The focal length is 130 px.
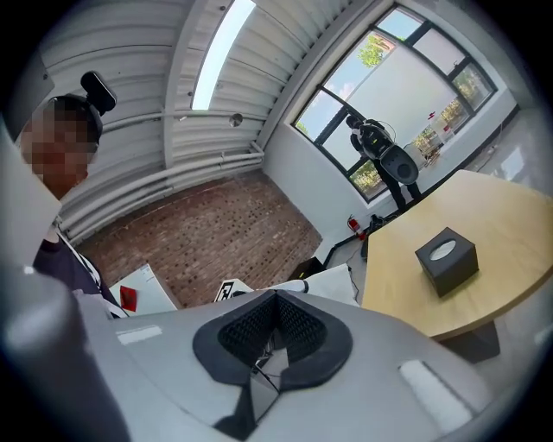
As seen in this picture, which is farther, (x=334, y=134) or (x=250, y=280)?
(x=334, y=134)

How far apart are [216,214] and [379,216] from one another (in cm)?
259.8

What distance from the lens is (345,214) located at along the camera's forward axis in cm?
229.2

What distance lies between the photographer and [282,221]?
7.870 ft

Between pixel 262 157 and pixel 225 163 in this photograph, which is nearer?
pixel 225 163

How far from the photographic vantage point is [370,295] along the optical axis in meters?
0.329

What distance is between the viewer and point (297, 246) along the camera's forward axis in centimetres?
228.3

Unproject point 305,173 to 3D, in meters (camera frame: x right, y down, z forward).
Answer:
(0.550, -0.980, 2.402)

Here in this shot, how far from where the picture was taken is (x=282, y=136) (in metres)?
2.260

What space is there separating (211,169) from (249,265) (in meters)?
1.544

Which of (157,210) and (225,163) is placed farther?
(225,163)

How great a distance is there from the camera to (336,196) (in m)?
2.249

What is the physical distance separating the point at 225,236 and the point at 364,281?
183.5 centimetres

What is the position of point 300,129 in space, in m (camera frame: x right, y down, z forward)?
(0.459, -1.888, 2.225)

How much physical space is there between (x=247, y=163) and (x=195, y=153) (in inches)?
37.63

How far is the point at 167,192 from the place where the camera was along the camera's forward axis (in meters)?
1.451

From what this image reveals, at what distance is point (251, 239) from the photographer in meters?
1.908

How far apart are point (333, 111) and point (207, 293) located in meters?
3.289

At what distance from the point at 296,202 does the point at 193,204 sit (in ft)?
6.458

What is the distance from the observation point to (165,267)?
116.3 cm

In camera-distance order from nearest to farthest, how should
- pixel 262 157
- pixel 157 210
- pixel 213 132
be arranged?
pixel 157 210
pixel 213 132
pixel 262 157

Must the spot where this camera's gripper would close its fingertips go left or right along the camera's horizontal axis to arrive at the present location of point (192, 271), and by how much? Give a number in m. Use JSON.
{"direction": "left", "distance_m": 0.963}

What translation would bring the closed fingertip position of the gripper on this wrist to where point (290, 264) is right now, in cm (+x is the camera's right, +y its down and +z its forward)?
(22.6, 58.5, 191.8)

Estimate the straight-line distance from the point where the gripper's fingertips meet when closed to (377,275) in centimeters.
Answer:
46.5

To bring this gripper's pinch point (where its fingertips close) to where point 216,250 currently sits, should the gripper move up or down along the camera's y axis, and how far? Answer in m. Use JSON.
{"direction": "down", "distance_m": 0.282}

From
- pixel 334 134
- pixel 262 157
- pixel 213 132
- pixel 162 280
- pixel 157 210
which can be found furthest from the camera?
pixel 262 157

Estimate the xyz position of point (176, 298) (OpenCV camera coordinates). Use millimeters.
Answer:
(-1069, 787, 1084)
